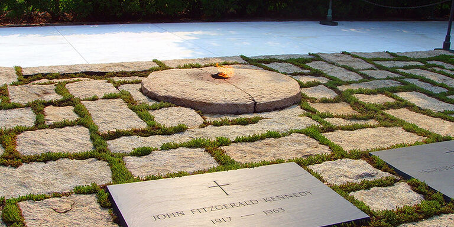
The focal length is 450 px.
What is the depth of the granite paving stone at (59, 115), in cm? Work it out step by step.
Opposite edges: (45, 119), (77, 114)
Actual span ≈ 26.4 cm
Apparent span = √((77 - 45)² + (119 - 114)²) = 32 px
Distance from the camera = focal length · actual span / apparent span = 450 · 26.4 / 32 = 371.2 cm
